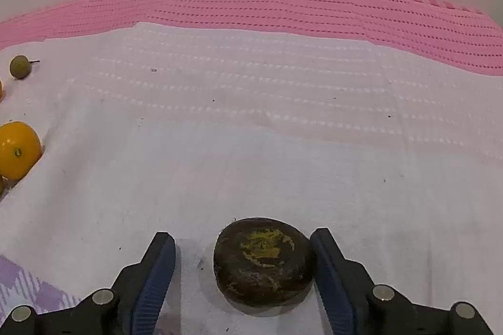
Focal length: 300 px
<question>Does a push to the right in the image carry the dark fruit located at (263, 260) away from or toward the orange located at (16, 147)?</question>
<answer>away from</answer>
<question>If the image were flipped vertically, which would be further left, the dark fruit located at (263, 260) or the orange located at (16, 147)?</question>
<answer>the orange</answer>
